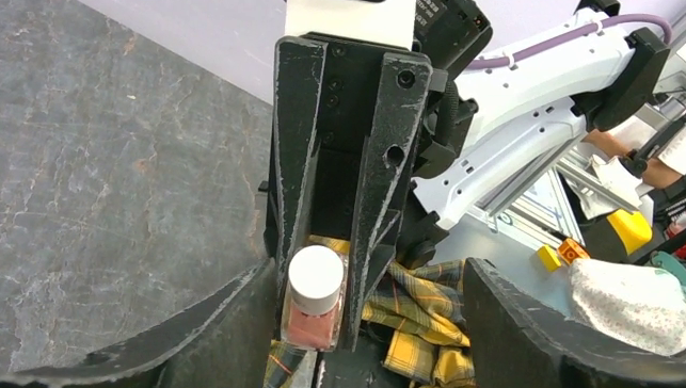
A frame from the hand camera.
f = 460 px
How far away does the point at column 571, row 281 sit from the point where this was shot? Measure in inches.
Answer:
Around 31.3 in.
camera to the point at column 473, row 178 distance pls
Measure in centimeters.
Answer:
Around 51.0 cm.
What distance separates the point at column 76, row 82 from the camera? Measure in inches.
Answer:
Around 24.0 in.
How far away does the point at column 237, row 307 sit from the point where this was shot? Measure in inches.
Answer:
Around 4.0 in.
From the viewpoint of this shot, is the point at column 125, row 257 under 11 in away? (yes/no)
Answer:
No.
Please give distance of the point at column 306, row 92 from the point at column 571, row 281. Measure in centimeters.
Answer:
Around 76.1 cm.
